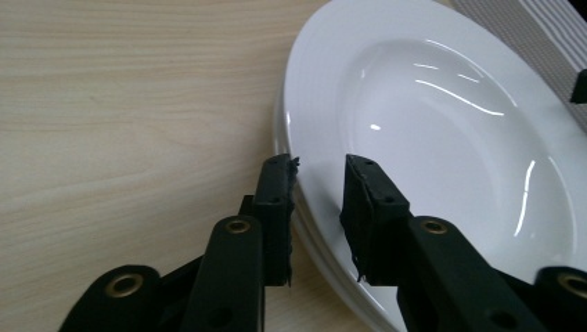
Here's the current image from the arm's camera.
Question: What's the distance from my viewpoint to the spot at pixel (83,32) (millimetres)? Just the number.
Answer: 163

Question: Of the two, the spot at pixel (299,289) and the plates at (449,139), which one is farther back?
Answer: plates at (449,139)

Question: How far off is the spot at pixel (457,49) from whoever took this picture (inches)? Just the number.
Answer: 8.1

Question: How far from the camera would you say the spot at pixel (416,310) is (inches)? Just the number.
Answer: 2.6

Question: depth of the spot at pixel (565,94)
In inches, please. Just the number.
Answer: 13.2

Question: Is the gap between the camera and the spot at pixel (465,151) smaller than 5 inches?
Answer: No

